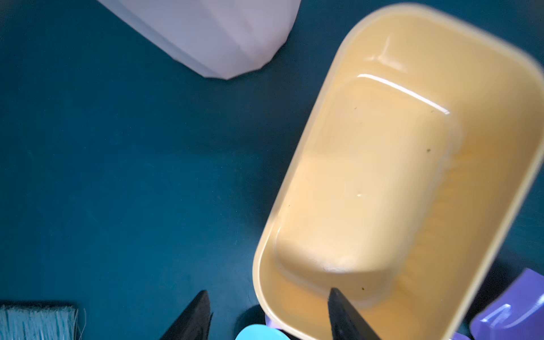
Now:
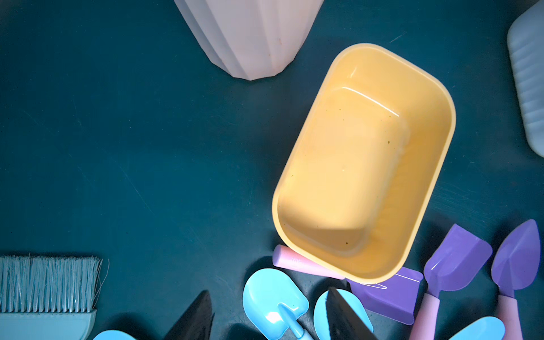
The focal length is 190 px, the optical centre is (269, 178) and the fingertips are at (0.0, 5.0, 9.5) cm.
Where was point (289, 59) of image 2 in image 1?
[279, 42]
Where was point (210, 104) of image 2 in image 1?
[179, 117]
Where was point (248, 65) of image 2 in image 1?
[216, 63]
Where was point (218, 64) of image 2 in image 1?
[182, 63]
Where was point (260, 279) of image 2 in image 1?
[251, 336]
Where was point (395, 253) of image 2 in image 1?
[434, 324]
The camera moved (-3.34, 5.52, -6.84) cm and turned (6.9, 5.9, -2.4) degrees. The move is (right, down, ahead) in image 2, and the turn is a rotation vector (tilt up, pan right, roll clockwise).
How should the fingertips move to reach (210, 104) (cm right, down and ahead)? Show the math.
In image 1: (179, 117)
Lens distortion: small
Without the rotation = (179, 117) rotated by (-6.9, -5.9, 2.4) degrees = (159, 135)
Disparity in x = 159 − 210 = -51 px
Pixels from centre = 159 − 269 = -110 px
Depth = (focal length × move right − pixels from centre × move ahead) / disparity = (190 × (-3.34) − (-110) × (-6.84)) / (-51) = (-634.6 − 752.4) / (-51) = -1387 / (-51) = 27.2 cm
Right of the camera ≈ -8.4 cm
Down from the camera ≈ -10.0 cm
Offset = (right, down, depth) − fingertips = (-8.4, -10.0, 27.2) − (0.0, 5.0, 9.5) = (-8.4, -15.0, 17.7) cm
If I closed now, would that point be between the fingertips? no
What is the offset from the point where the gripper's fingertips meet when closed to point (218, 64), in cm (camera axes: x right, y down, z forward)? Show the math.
In image 1: (182, 63)
Lens distortion: small
Without the rotation = (182, 63) rotated by (-6.9, -5.9, 2.4) degrees = (168, 84)
Disparity in x = 168 − 218 = -50 px
Pixels from centre = 168 − 269 = -101 px
Depth = (focal length × move right − pixels from centre × move ahead) / disparity = (190 × (-3.34) − (-101) × (-6.84)) / (-50) = (-634.6 − 690.84) / (-50) = -1325.44 / (-50) = 26.5 cm
Right of the camera ≈ -7.1 cm
Down from the camera ≈ -14.8 cm
Offset = (right, down, depth) − fingertips = (-7.1, -14.8, 26.5) − (0.0, 5.0, 9.5) = (-7.1, -19.8, 17.0) cm
If I closed now, would that point be between the fingertips? no
